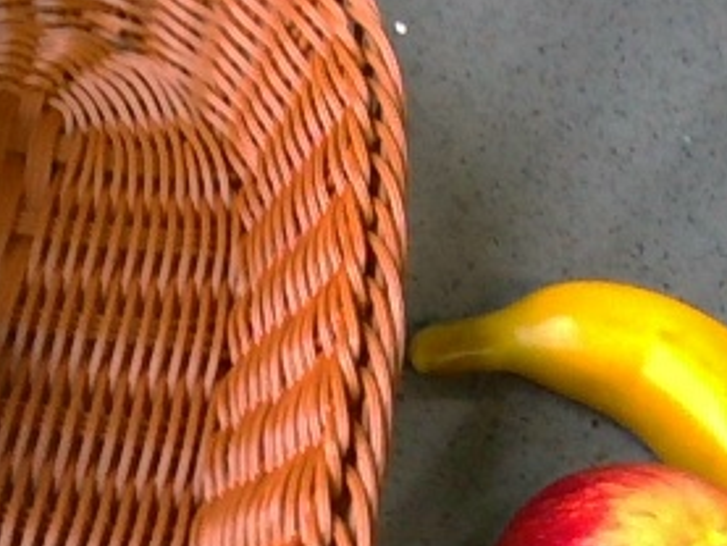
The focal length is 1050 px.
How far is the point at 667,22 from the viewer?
1.522 ft

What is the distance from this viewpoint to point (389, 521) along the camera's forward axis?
0.989 ft

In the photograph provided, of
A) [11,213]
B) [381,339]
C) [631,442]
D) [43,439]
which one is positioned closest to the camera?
[381,339]

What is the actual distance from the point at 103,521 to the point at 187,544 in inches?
0.89

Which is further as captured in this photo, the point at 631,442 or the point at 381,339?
the point at 631,442

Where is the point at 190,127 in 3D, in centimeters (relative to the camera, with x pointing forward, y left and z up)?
(34.6, 5.7, 4.7)

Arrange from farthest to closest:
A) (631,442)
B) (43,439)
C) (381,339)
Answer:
1. (631,442)
2. (43,439)
3. (381,339)

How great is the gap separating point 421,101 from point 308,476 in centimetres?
20.9

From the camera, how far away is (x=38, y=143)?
12.87 inches

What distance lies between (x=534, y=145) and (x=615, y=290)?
9.0 centimetres

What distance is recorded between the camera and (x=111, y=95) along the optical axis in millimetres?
345

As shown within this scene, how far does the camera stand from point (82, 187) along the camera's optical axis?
0.321m

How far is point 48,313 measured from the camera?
29.2cm

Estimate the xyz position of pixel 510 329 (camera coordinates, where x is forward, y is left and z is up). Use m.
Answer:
(0.326, -0.043, -0.018)

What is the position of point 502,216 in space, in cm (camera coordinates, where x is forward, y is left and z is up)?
(38.0, -4.7, 1.8)

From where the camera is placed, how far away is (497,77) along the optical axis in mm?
422

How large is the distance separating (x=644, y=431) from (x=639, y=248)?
0.274 ft

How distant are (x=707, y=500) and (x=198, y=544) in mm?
122

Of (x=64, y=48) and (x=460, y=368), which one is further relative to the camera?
(x=64, y=48)

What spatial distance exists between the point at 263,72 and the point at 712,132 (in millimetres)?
189

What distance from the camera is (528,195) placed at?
38.8 centimetres

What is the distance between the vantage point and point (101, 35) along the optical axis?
0.363 m
